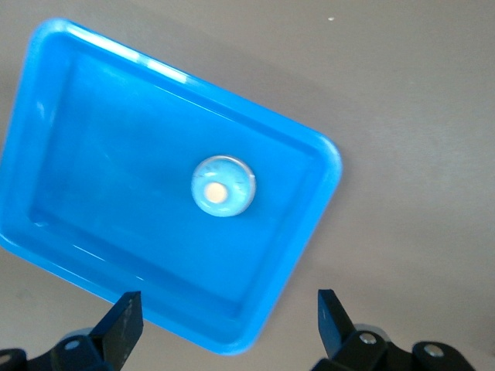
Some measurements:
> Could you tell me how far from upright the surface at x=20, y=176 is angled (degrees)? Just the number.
20
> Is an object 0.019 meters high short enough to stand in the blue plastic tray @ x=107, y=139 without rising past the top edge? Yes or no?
yes
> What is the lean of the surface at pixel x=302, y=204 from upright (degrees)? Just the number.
23
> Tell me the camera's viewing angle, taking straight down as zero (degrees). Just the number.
13
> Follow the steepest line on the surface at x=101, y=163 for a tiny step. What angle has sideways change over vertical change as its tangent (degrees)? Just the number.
90
